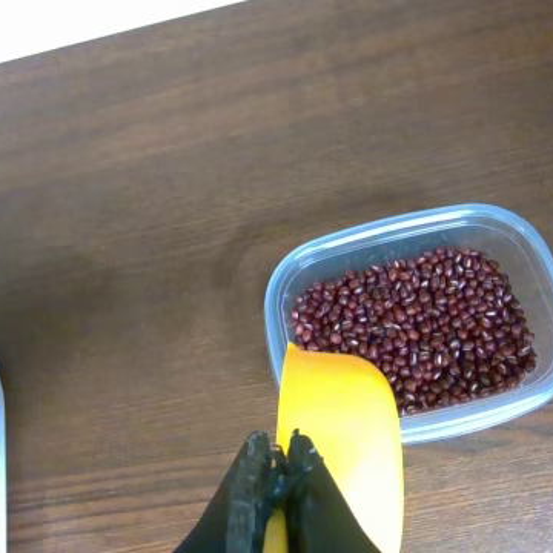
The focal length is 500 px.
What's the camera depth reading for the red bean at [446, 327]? about 297 mm
